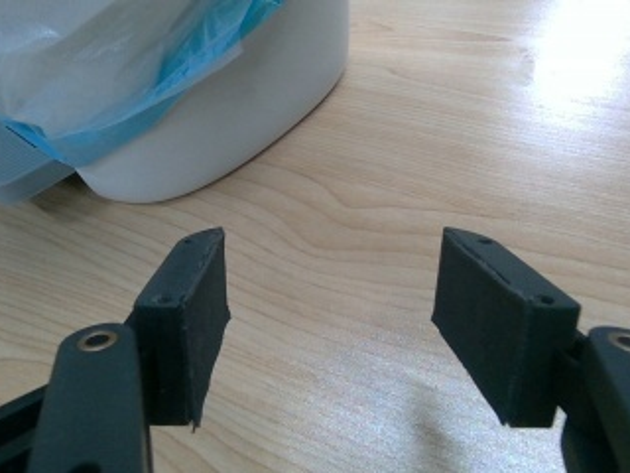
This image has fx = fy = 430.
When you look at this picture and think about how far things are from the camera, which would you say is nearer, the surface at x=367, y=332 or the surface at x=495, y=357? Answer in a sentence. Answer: Checking the surface at x=367, y=332 against the surface at x=495, y=357, the one with less depth is the surface at x=495, y=357.
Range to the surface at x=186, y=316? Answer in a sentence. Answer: The surface at x=186, y=316 sits 68 mm from the camera.
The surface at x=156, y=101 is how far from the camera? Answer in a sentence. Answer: The camera depth at the surface at x=156, y=101 is 146 mm.
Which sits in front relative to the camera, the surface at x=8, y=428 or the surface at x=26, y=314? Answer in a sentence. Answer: Between the surface at x=8, y=428 and the surface at x=26, y=314, the one more in the foreground is the surface at x=8, y=428.
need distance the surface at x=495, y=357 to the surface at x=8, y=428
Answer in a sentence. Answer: The segment joining the surface at x=495, y=357 and the surface at x=8, y=428 has a length of 79 mm.
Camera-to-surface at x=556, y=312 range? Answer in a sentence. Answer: In camera coordinates, the surface at x=556, y=312 has a depth of 69 mm.
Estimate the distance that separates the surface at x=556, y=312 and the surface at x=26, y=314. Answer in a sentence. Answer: The segment joining the surface at x=556, y=312 and the surface at x=26, y=314 has a length of 181 mm.
